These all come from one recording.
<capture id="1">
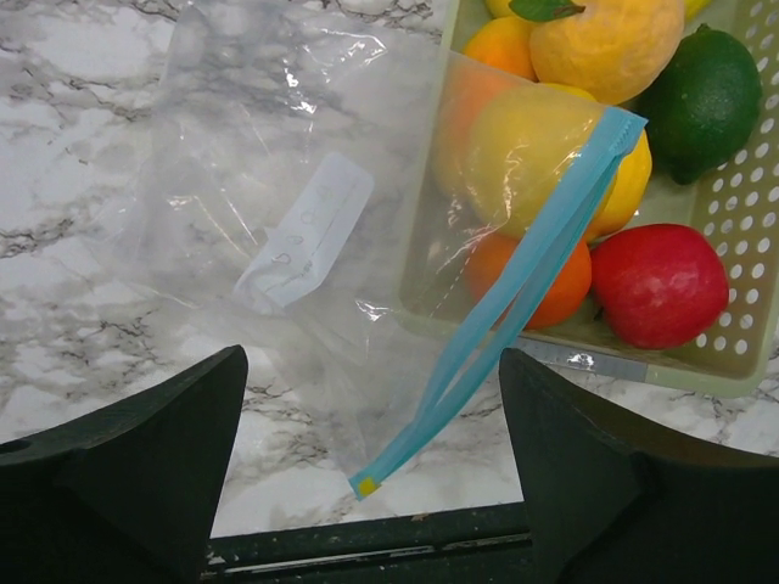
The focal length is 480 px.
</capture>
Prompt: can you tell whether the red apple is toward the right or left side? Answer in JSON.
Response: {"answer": "right"}

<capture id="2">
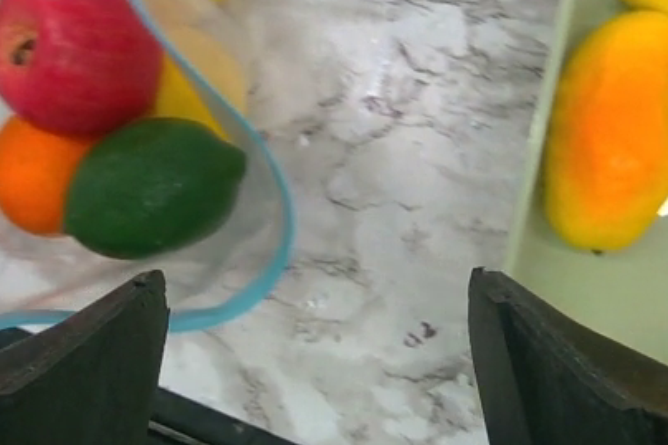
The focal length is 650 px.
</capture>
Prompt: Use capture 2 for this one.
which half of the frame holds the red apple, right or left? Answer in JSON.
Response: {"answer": "left"}

